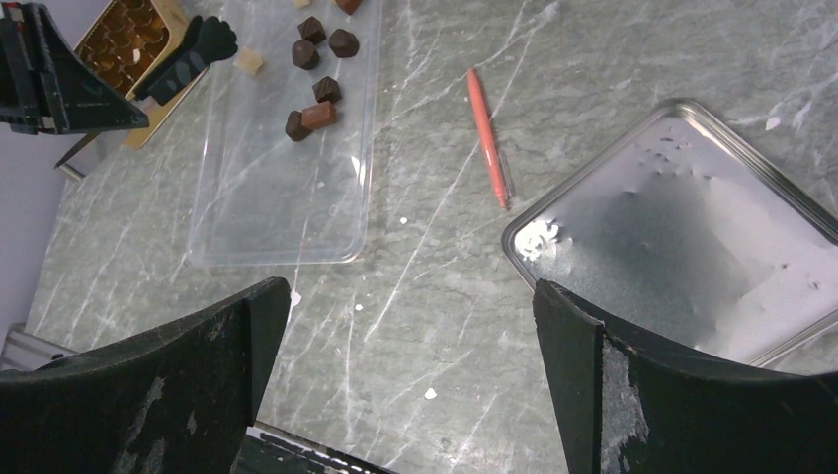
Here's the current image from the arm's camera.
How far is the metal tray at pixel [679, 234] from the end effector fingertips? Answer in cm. 25.7
